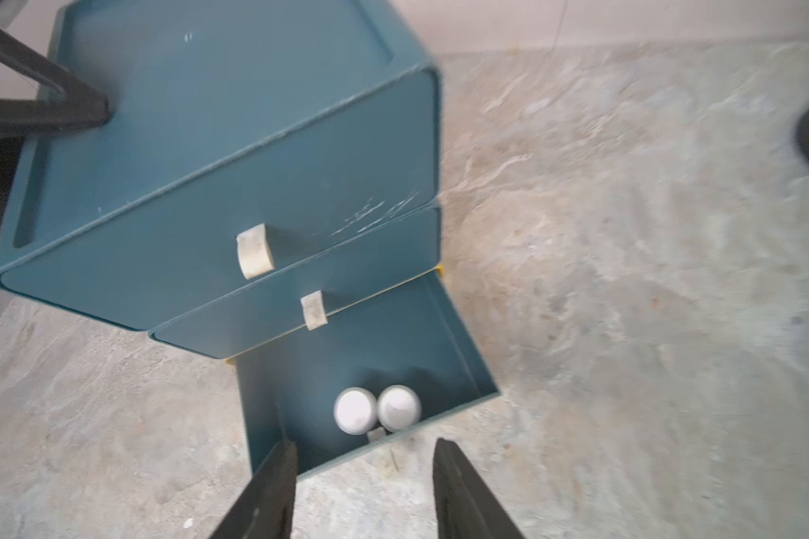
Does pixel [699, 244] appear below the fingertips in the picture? No.
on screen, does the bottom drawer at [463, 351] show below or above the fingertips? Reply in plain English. The bottom drawer at [463, 351] appears above the fingertips in the image.
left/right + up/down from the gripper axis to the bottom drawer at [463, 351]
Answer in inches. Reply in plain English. It's 3.3in right and 3.8in down.
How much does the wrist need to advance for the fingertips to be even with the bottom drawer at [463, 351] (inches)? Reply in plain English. Still 6.2in.
